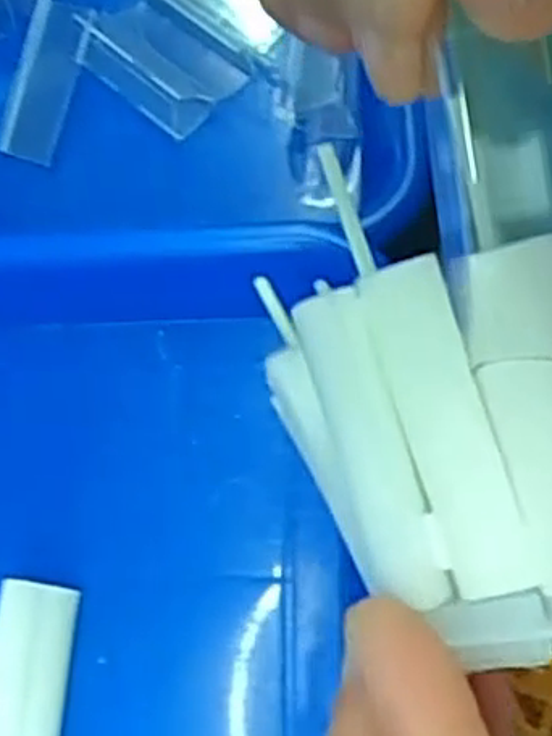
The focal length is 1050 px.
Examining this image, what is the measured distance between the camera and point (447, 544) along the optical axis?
144 mm

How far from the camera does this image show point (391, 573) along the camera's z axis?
14.7cm

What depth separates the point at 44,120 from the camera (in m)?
0.34

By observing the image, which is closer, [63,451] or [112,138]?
[63,451]

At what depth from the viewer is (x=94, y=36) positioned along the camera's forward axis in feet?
1.12

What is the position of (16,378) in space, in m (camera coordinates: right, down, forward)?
(-0.074, 0.003, 0.298)

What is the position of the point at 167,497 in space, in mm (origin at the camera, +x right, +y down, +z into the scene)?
(-30, 36, 290)

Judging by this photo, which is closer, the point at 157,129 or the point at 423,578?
the point at 423,578

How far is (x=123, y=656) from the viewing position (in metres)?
0.28

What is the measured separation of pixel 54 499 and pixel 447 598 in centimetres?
16.7

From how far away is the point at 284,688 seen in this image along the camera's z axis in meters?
0.27

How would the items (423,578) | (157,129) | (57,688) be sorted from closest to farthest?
(423,578), (57,688), (157,129)

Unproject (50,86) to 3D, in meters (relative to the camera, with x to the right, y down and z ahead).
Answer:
(-0.075, -0.094, 0.341)

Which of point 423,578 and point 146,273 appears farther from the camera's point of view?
point 146,273

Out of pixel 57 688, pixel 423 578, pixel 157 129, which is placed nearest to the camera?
pixel 423 578

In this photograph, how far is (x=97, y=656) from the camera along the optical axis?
0.28 m

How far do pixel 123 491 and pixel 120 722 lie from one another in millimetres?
59

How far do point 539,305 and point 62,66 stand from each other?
236 mm

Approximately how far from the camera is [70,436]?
0.29 meters

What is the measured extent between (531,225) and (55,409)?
0.17 m

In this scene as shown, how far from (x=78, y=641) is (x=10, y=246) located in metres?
0.11

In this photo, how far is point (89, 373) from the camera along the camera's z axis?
29.5 centimetres

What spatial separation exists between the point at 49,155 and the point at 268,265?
0.10 m
